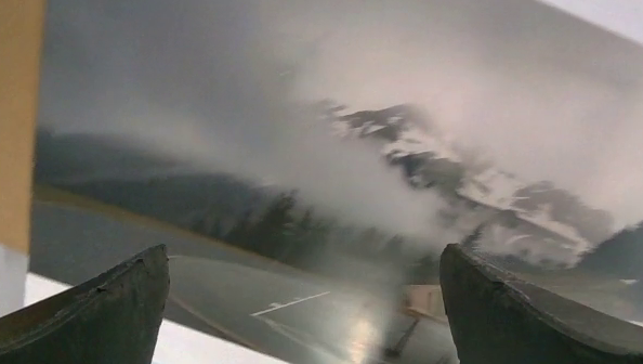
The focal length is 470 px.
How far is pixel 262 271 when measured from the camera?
0.246 metres

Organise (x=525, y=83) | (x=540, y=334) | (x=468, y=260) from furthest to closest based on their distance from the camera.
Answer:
1. (x=525, y=83)
2. (x=468, y=260)
3. (x=540, y=334)

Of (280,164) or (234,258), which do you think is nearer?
(280,164)

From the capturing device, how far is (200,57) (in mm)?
198

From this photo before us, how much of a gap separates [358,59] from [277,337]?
0.164 metres

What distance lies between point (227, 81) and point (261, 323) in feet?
0.454

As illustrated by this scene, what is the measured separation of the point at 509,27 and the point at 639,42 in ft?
0.160

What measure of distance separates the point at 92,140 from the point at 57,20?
55mm

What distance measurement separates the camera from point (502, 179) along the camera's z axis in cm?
21.0

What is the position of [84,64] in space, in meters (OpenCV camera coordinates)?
(-0.105, -0.052, 0.204)

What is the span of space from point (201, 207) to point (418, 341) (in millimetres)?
139

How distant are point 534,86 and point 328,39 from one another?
8.5 centimetres

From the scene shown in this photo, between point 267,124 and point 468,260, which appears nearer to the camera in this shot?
point 468,260

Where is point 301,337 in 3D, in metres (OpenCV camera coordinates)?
(-0.012, 0.089, 0.265)

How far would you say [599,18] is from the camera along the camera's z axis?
0.583 feet

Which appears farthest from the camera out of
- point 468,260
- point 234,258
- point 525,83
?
point 234,258

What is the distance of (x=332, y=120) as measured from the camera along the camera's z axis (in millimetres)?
206

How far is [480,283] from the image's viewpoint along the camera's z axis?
115 millimetres

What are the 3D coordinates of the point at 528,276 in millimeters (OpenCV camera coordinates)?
(102, 47, 231)

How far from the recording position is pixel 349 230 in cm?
23.0

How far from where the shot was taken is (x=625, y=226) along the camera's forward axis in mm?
214

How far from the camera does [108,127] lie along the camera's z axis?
0.711 ft

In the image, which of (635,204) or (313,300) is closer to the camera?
(635,204)
